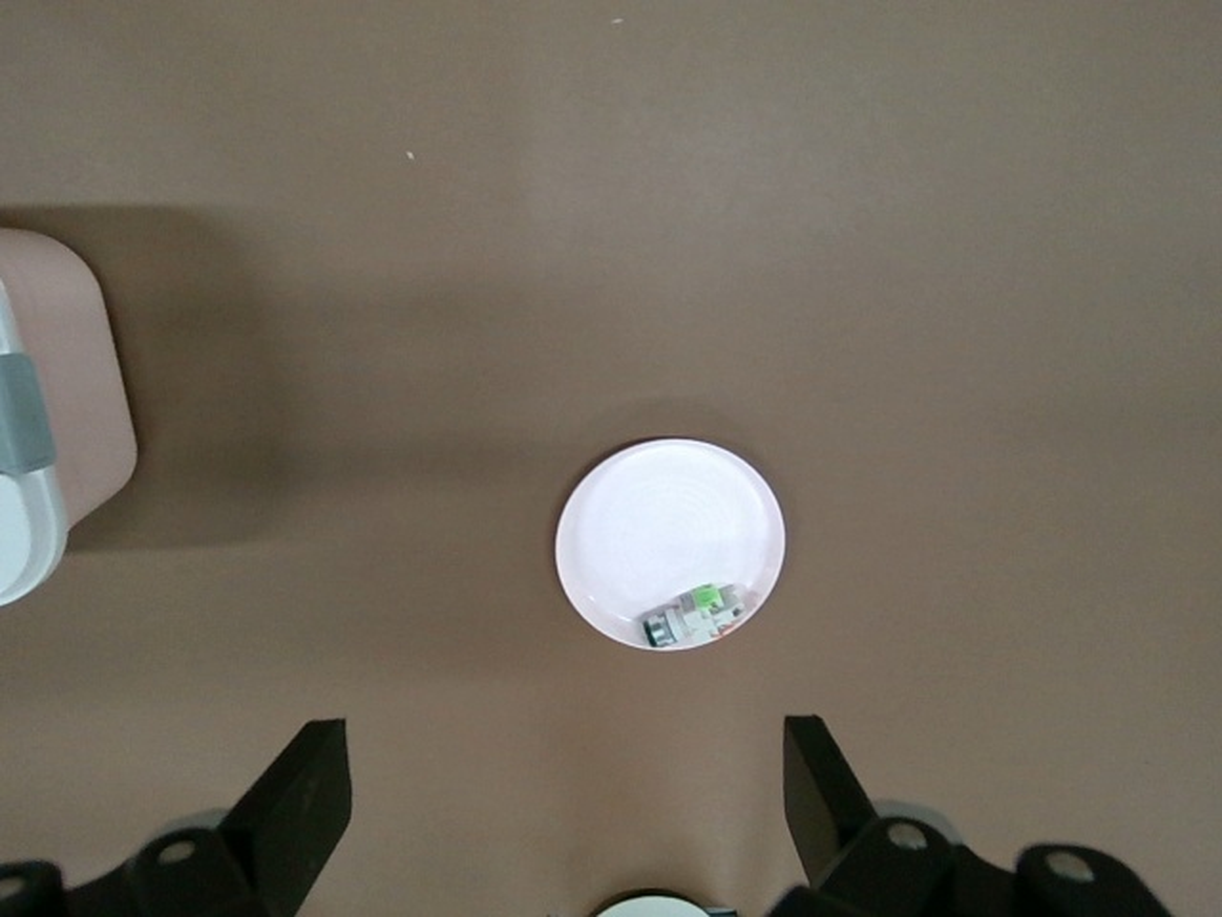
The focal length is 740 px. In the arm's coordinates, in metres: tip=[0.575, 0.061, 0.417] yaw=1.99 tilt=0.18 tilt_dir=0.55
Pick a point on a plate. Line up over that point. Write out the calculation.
Plate: pixel (673, 516)
Where the gripper would land: (581, 381)
Offset right in the picture ~ 0.071 m
Offset up in the picture ~ -0.111 m
Picture right, in the arm's axes = (cos(yaw), sin(yaw)) = (cos(1.99), sin(1.99)) = (-0.407, 0.913)
Picture up, in the arm's axes = (-sin(yaw), cos(yaw)) = (-0.913, -0.407)
Move = offset right * picture right + offset up * picture up = 0.071 * (-0.407, 0.913) + (-0.111) * (-0.913, -0.407) = (0.072, 0.110) m
New position = tip + move = (0.575, 0.061) + (0.072, 0.110) = (0.647, 0.171) m
Length of the move = sqrt(0.072**2 + 0.110**2) = 0.131 m
Lined up before the move (within 0.02 m)? 0.131 >= 0.02, so no
